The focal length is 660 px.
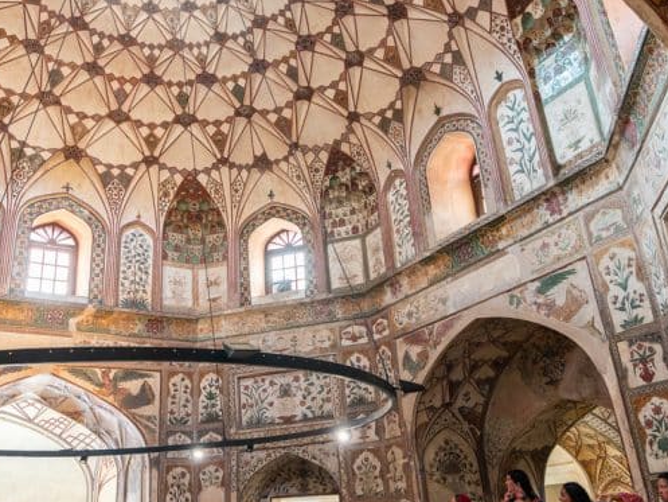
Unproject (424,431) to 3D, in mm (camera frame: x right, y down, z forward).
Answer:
(1320, 2651, 9665)

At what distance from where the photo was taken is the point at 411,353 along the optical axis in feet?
32.4

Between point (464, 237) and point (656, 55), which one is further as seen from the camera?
point (464, 237)

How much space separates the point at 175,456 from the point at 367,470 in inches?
126

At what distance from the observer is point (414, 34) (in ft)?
33.2

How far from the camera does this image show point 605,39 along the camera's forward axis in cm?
743

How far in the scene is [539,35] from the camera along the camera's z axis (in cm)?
876

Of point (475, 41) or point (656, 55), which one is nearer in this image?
point (656, 55)

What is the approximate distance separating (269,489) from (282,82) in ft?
22.6

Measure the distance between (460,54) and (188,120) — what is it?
4.98m

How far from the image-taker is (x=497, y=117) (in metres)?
9.44

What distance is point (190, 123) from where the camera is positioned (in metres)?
12.0

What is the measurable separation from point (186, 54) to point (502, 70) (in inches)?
213

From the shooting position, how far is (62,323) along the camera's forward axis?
1072 cm

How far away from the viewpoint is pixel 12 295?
34.2ft

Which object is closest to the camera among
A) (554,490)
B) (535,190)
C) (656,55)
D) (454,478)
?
(656,55)

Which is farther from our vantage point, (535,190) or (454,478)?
(454,478)

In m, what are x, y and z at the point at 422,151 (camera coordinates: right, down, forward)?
(1.41, -1.58, 10.56)

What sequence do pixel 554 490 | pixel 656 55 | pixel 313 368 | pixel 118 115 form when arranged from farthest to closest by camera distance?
1. pixel 554 490
2. pixel 118 115
3. pixel 656 55
4. pixel 313 368

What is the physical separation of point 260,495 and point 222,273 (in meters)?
3.93

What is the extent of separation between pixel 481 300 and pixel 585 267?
5.47 feet

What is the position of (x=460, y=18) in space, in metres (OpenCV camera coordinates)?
(1.81, -3.34, 9.56)

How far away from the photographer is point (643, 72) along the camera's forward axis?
639cm
